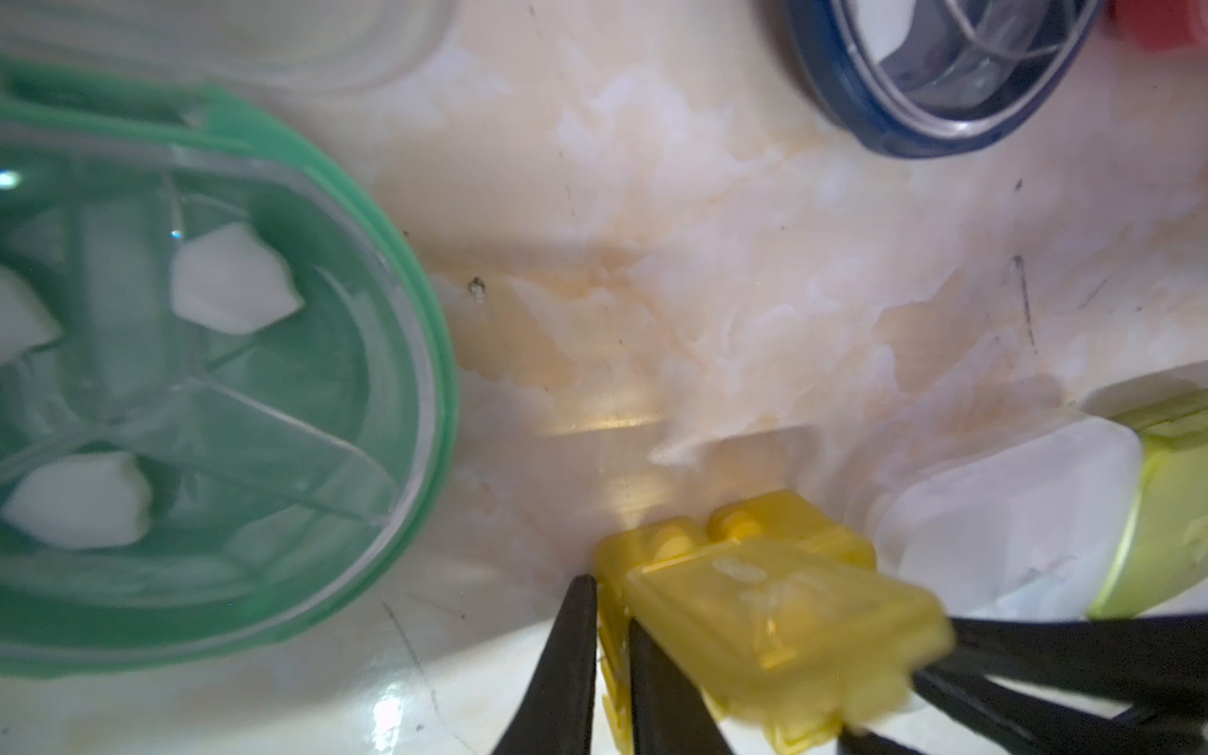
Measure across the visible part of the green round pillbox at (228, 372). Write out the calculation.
Actual span: about 6.7 cm
Edges: (228, 97), (228, 653)
Span in pixels = 653 - 97 = 556 px
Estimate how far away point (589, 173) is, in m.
0.074
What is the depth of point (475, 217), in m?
0.070
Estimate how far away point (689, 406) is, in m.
0.094
